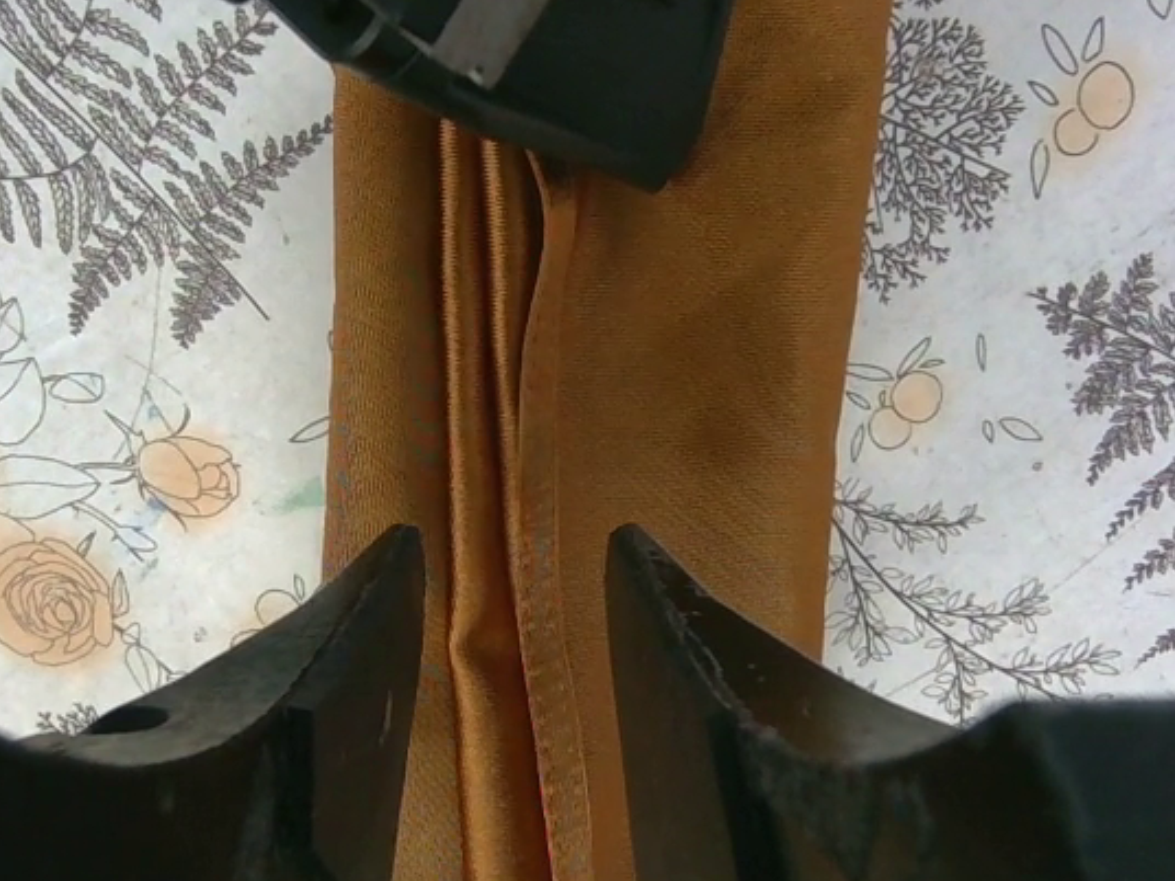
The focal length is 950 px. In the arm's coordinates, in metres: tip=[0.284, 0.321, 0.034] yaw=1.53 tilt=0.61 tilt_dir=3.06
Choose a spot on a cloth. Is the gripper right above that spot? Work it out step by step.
Cloth: pixel (595, 329)
Spot straight below the gripper: (510, 507)
Offset right in the image: about 0.014 m
Offset up in the image: about 0.031 m
Image right, in the arm's axes = (cos(yaw), sin(yaw)) = (cos(1.53), sin(1.53)) = (0.041, 0.999)
Image up, in the arm's axes = (-sin(yaw), cos(yaw)) = (-0.999, 0.041)
Move = offset right * image right + offset up * image up = 0.014 * (0.041, 0.999) + 0.031 * (-0.999, 0.041) = (-0.030, 0.015) m
Target = tip + move = (0.284, 0.321) + (-0.030, 0.015) = (0.254, 0.336) m
Distance to move = sqrt((-0.030)^2 + 0.015^2) = 0.034 m
Lined up (within 0.02 m)? 0.034 >= 0.02, so no
